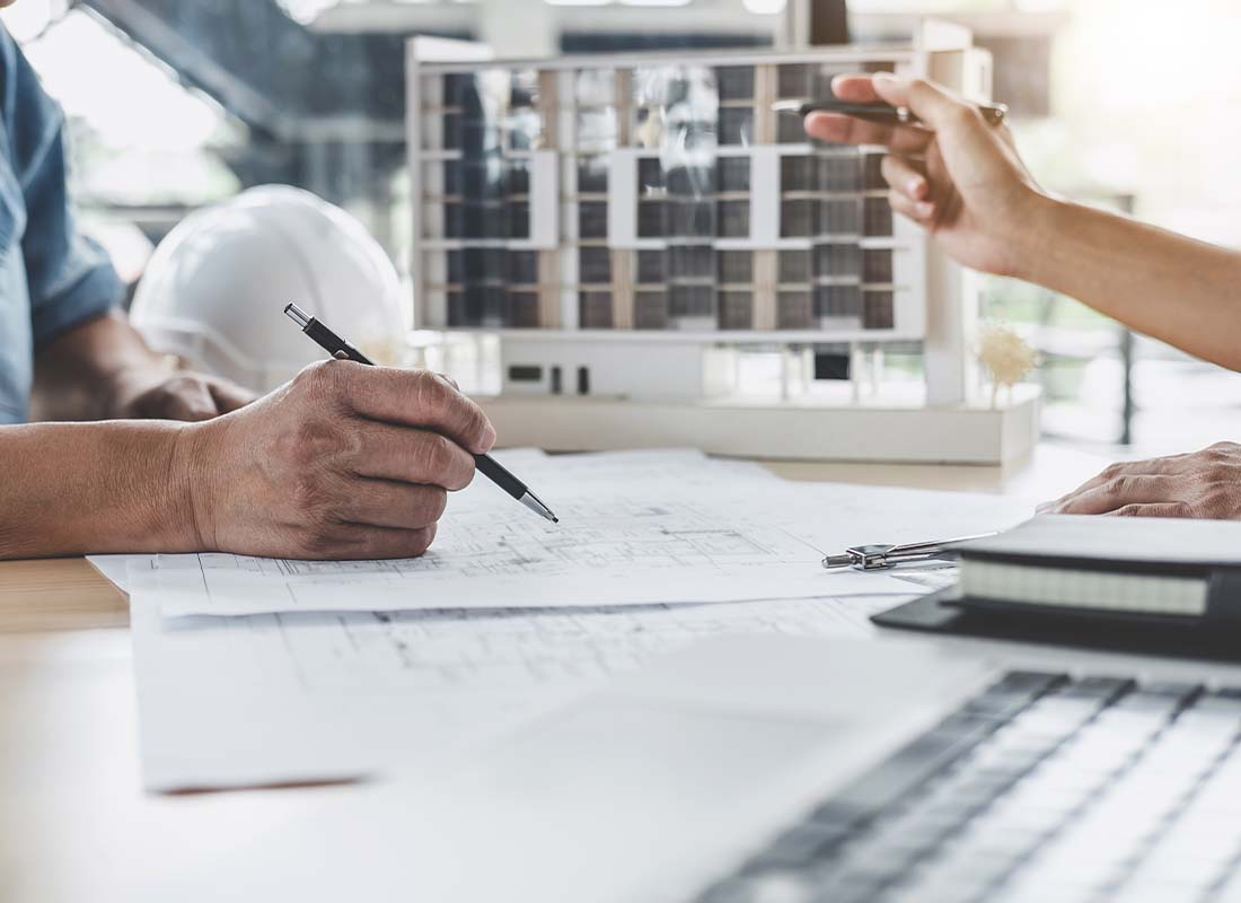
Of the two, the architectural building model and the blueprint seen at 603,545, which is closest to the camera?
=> blueprint
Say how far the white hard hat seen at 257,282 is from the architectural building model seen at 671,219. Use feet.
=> 1.1
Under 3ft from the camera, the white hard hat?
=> No
